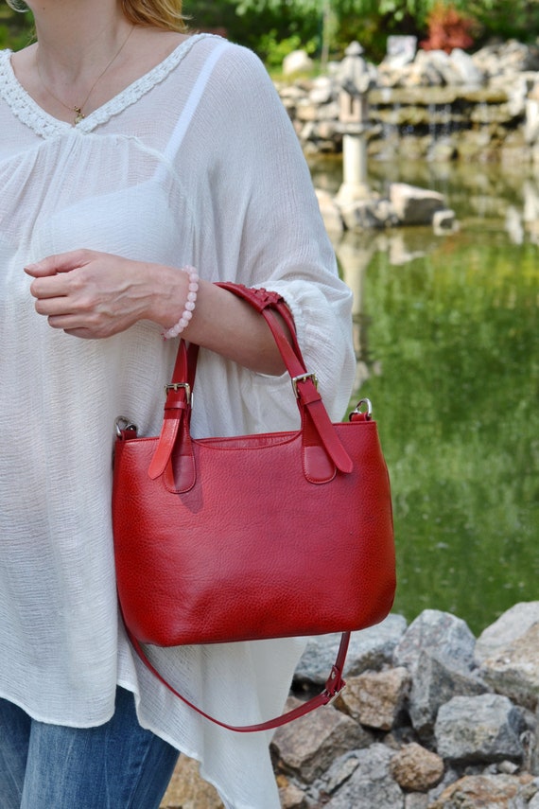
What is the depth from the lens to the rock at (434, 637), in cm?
259.4
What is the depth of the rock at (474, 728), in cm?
216.8
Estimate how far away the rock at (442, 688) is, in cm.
232.6
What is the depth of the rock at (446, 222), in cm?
828.9
